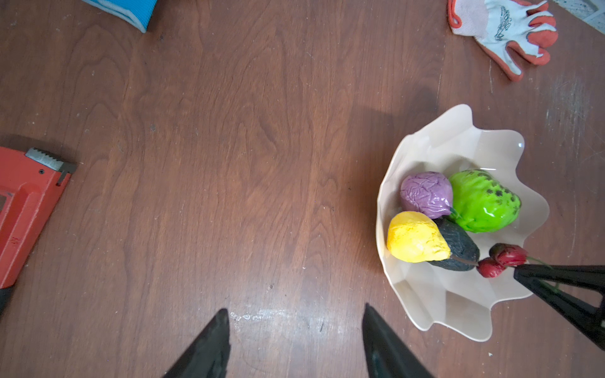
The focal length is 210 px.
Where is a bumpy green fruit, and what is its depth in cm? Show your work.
Position in the image: (486, 206)
Opposite edges: (484, 171), (486, 231)
Span in the image = sqrt((486 - 484)^2 + (231 - 171)^2) = 60 px
Actual span: about 6.9 cm
Depth = focal length * actual span / span in the image = 210 * 6.9 / 60 = 24.1 cm
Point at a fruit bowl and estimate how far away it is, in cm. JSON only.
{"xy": [450, 298], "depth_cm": 27.3}
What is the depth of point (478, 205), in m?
0.245
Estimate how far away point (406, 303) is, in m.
0.232
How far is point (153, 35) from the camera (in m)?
0.232
